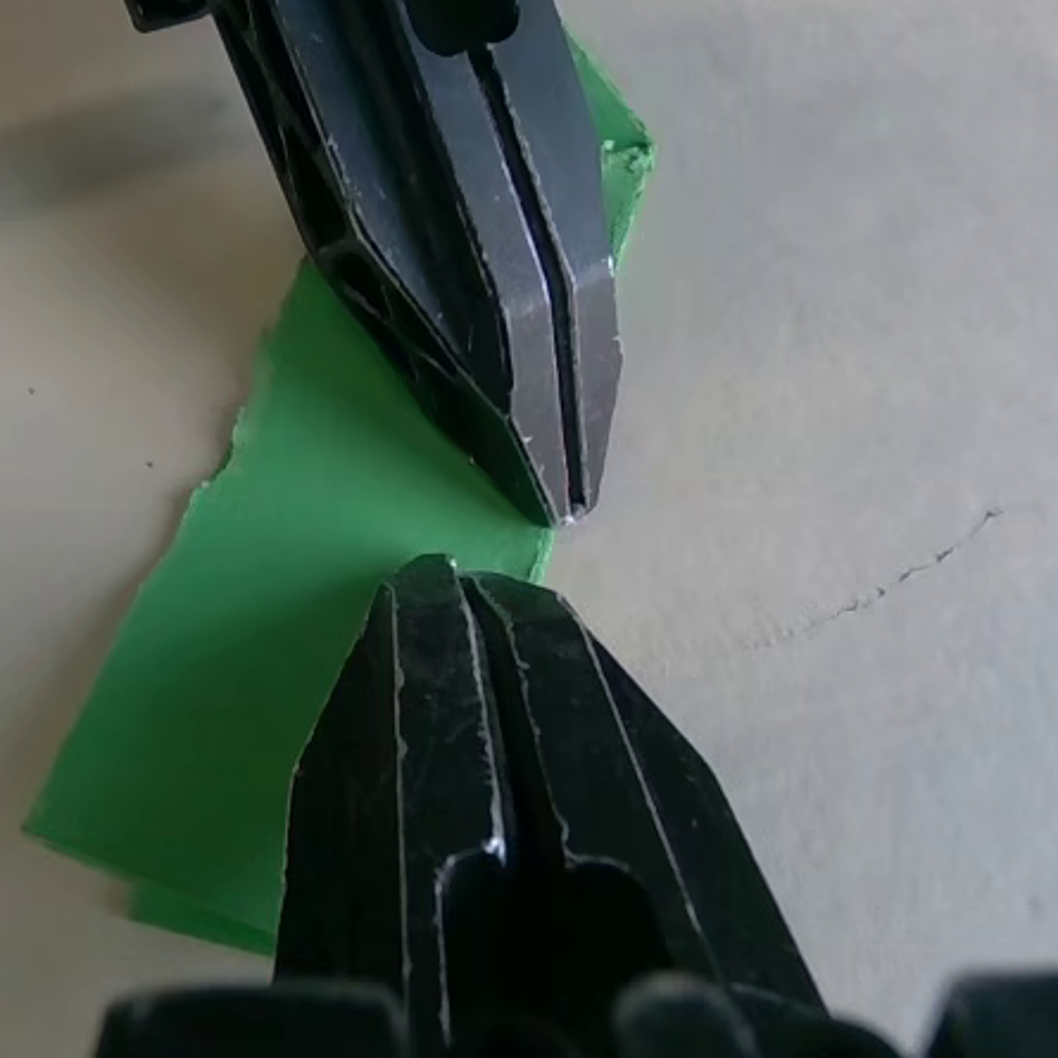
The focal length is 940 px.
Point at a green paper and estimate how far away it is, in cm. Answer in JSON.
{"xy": [165, 795], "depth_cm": 9.6}
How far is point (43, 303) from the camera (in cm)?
11.6
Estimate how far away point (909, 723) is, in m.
0.105
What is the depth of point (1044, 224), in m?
0.133
